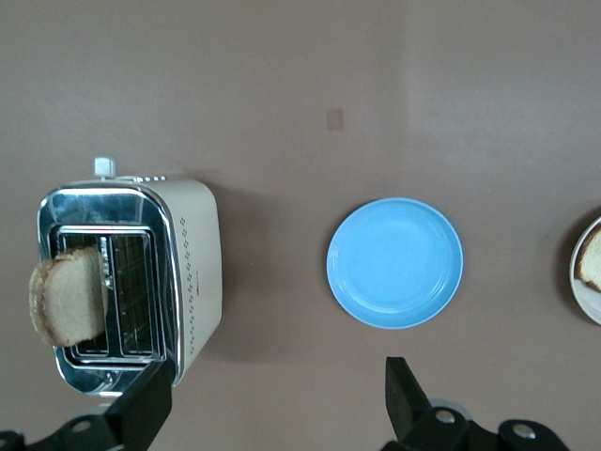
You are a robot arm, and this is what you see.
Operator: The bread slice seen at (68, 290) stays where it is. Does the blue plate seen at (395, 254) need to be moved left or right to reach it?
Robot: Left.
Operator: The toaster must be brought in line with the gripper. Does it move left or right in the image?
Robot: Right.
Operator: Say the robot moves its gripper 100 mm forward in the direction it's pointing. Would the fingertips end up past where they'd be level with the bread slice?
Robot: Nope.
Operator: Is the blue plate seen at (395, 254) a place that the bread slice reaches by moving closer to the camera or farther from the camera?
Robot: Farther.
